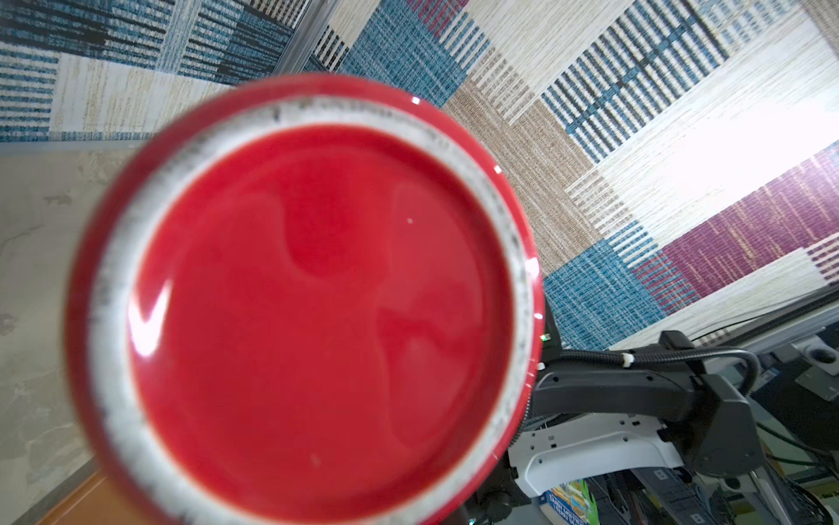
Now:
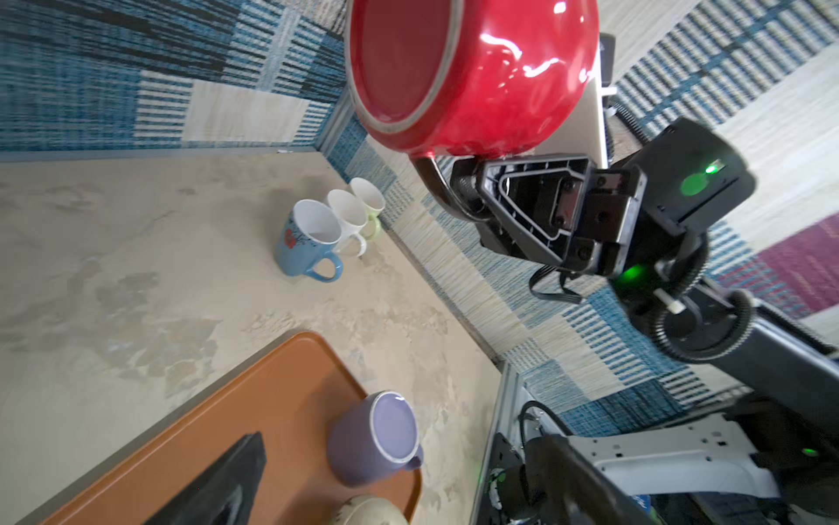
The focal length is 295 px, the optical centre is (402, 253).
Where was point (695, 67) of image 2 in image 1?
[614, 78]
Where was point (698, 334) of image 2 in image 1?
moved
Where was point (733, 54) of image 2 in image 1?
[645, 69]
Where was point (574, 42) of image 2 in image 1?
moved
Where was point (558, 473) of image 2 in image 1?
on the gripper
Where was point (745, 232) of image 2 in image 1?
[652, 231]
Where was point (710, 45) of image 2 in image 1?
[627, 58]
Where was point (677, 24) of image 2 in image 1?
[601, 35]
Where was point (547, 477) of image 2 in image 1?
on the gripper
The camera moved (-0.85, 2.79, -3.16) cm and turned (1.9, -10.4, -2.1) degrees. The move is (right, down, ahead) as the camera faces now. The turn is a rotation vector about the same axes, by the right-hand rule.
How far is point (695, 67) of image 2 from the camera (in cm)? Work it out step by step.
Match in image 1: (614, 78)
Lens distortion: small, but non-square pixels can throw off triangulation
Depth ≈ 46.4 cm
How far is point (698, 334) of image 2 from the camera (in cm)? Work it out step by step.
Match in image 1: it moved, so can't triangulate
Depth ≈ 24.5 cm
